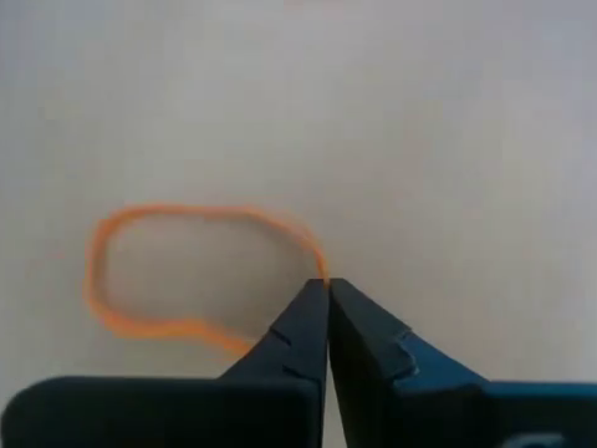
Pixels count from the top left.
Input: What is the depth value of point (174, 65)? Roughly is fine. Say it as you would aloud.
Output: eleven centimetres
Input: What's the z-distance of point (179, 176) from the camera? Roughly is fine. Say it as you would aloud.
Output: eleven centimetres
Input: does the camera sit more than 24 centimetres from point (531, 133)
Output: no
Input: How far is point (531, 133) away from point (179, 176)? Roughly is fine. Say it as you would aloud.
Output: ten centimetres
